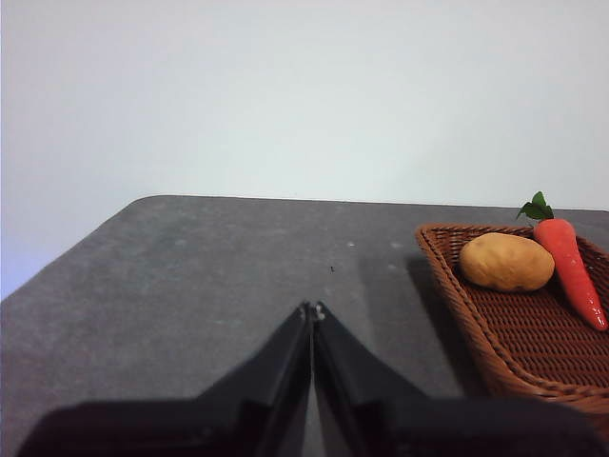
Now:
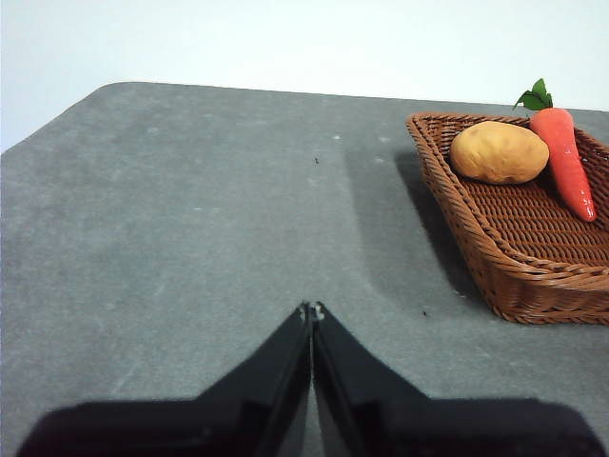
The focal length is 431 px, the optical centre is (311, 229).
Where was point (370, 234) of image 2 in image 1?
[386, 346]
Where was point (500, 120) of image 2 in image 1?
[504, 230]
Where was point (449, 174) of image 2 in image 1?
[458, 289]
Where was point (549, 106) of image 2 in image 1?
[550, 216]
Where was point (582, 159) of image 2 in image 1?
[588, 267]
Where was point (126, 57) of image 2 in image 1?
[158, 174]
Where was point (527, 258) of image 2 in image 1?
[537, 380]
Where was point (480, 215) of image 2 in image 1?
[489, 333]
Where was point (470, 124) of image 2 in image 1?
[476, 234]
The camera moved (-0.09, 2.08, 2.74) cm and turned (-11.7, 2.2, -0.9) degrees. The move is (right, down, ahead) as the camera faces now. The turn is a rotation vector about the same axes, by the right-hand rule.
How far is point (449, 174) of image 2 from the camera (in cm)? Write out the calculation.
In image 1: (458, 289)
Lens distortion: small
Without the rotation = (458, 289) rotated by (11.7, -2.2, 0.9) degrees = (438, 202)
Parallax in y = 202 - 174 = 28 px
Pixels from centre = 202 - 229 = -27 px
Depth = (focal length * move down - pixels from centre * move ahead) / parallax = (431 * 2.08 - (-27) * 2.74) / 28 = (896.48 - (-73.98)) / 28 = 970.46 / 28 = 34.7 cm
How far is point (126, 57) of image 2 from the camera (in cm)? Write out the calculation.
In image 1: (158, 174)
Lens distortion: small
Without the rotation = (158, 174) rotated by (11.7, -2.2, 0.9) degrees = (132, 76)
Parallax in y = 76 - 57 = 19 px
Pixels from centre = 76 - 229 = -153 px
Depth = (focal length * move down - pixels from centre * move ahead) / parallax = (431 * 2.08 - (-153) * 2.74) / 19 = (896.48 - (-419.22)) / 19 = 1315.7 / 19 = 69.2 cm
